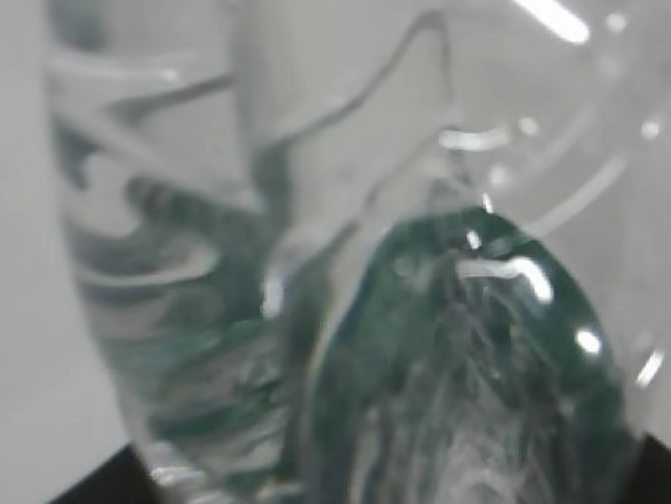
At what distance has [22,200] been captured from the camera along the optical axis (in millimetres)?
256

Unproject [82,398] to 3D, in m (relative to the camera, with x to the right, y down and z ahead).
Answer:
(-0.096, 0.056, 0.287)

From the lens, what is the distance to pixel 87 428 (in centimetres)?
29.1

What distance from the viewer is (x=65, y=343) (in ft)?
0.91

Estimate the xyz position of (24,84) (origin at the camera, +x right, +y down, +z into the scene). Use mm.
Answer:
(-105, -57, 253)

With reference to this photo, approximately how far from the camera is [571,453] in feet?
0.30

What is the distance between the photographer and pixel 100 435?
29.7 centimetres

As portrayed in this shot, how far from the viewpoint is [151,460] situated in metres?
0.09

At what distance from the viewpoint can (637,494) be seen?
7.5 centimetres

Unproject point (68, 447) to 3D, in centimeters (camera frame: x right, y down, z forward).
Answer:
(-9.9, 7.3, 28.3)

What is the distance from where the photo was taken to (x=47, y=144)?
27.1 centimetres

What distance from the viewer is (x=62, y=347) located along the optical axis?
0.28 meters
